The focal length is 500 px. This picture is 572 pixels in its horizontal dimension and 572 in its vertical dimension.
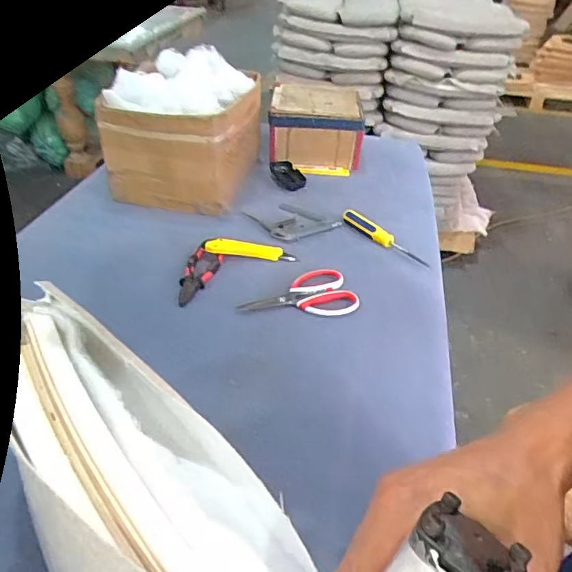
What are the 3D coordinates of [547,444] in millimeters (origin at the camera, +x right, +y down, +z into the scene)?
(130, 79, 250)

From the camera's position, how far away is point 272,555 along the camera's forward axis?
311 millimetres

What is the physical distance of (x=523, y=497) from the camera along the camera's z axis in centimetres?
22.9

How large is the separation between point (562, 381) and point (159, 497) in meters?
1.80

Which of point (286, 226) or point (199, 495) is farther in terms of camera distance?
point (286, 226)

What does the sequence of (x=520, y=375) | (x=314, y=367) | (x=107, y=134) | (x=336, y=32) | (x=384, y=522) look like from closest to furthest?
(x=384, y=522) < (x=314, y=367) < (x=107, y=134) < (x=520, y=375) < (x=336, y=32)

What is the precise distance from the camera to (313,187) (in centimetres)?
112.5

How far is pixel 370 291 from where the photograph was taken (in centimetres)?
82.0

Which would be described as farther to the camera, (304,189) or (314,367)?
(304,189)

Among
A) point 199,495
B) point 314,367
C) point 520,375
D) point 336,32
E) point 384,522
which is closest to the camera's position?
point 384,522

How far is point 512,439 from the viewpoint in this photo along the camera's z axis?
0.835ft

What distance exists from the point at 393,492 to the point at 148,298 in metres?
0.59

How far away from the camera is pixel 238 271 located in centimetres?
83.4

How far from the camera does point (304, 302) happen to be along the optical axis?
776 millimetres

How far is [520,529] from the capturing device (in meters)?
0.22

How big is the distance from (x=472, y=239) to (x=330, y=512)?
2033 mm

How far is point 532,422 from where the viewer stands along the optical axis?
259 millimetres

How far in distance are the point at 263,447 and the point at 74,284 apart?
413 millimetres

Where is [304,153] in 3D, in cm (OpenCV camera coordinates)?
(4.6, -32.5, 122.9)

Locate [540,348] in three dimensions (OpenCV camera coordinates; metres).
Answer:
(0.949, 0.233, 1.865)

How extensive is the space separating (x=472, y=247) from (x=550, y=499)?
221.4 centimetres

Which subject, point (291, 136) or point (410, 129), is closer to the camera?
point (291, 136)

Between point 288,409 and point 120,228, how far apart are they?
0.54 meters
